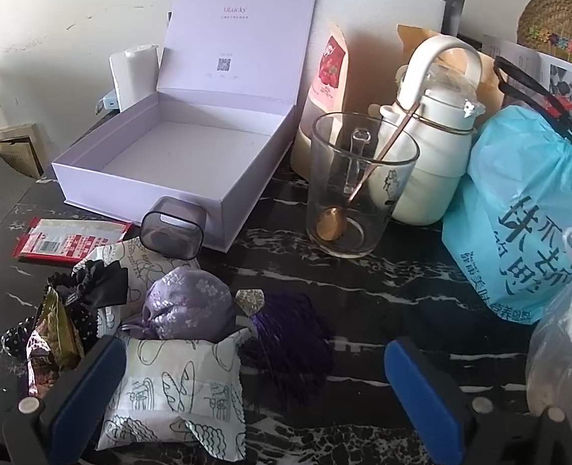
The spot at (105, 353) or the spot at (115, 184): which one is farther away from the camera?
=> spot at (115, 184)
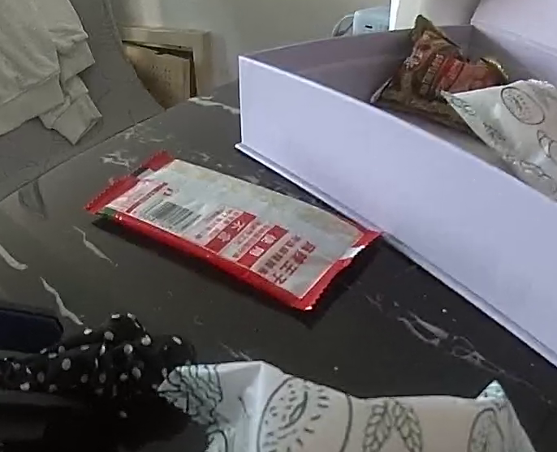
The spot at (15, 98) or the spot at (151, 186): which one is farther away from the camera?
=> spot at (15, 98)
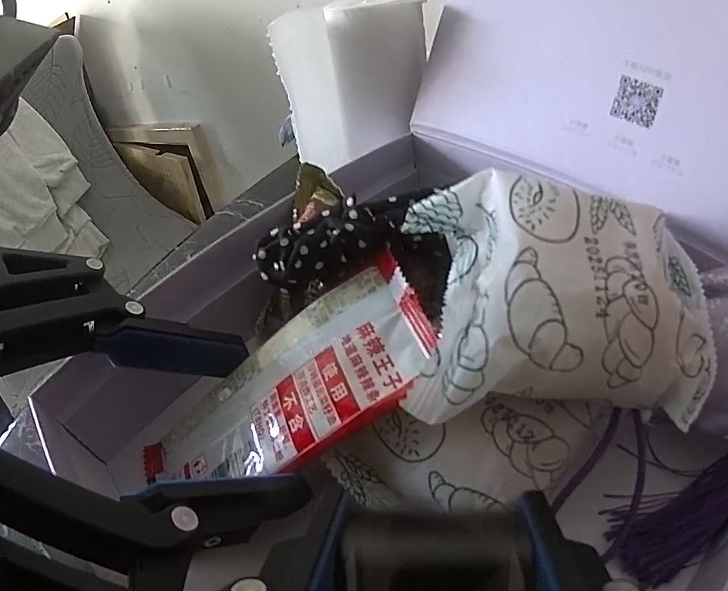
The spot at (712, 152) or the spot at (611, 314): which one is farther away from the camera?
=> spot at (712, 152)
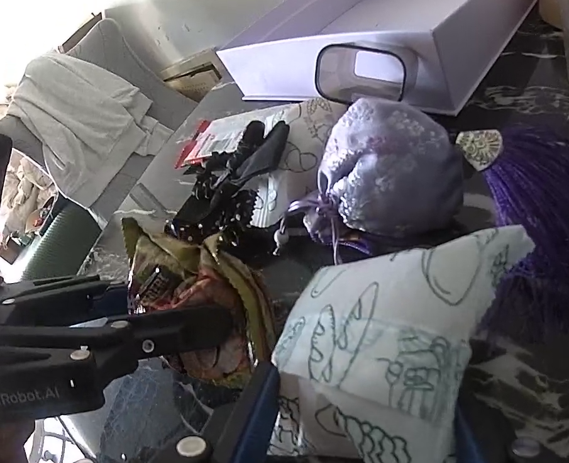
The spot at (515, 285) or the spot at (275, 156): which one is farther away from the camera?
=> spot at (275, 156)
